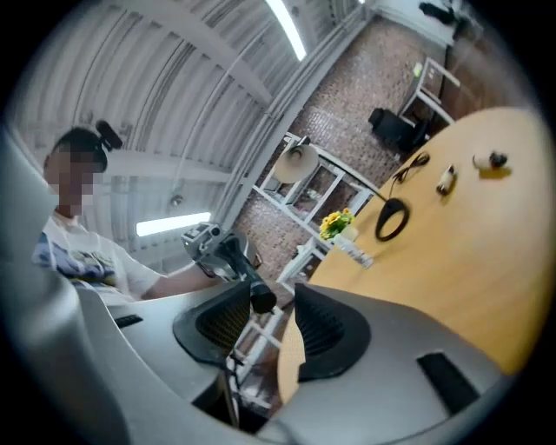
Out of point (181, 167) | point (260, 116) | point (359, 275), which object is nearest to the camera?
point (359, 275)

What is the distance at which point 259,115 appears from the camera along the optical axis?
2244mm

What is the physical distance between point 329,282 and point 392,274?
1.031ft

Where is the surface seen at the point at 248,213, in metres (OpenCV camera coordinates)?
(-0.637, -0.094, 2.991)

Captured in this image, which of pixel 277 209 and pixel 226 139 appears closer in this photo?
pixel 226 139

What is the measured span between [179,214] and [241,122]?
214.3cm

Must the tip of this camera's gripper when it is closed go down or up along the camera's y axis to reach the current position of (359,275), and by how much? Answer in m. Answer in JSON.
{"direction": "down", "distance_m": 0.132}

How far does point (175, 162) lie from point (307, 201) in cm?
226.1

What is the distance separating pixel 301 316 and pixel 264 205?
2757mm

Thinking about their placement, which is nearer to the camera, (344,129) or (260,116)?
(344,129)

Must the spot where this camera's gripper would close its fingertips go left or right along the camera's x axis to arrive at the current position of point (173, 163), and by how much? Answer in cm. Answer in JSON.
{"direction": "left", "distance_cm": 137.0}

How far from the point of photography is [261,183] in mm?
2771

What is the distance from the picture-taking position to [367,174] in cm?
194.7

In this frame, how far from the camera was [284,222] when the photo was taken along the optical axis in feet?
8.780

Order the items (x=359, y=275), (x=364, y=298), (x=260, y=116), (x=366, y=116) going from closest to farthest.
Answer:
1. (x=364, y=298)
2. (x=359, y=275)
3. (x=366, y=116)
4. (x=260, y=116)

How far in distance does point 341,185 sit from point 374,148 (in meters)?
0.919

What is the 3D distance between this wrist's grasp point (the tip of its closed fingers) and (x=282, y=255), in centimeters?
278.5

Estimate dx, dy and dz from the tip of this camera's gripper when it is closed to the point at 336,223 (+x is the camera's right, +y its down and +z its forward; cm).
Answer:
(30.3, -2.2, 49.6)

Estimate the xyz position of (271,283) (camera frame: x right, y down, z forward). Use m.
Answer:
(-0.099, 1.612, 2.983)

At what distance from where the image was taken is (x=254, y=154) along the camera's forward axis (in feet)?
7.977

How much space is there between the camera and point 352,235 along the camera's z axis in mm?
583

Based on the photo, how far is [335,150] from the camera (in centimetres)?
210.2

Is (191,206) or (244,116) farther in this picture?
(191,206)

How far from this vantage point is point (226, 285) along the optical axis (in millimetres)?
84

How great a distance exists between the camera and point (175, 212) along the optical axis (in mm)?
2196

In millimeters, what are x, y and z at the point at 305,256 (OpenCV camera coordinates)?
(427, 565, 1811)
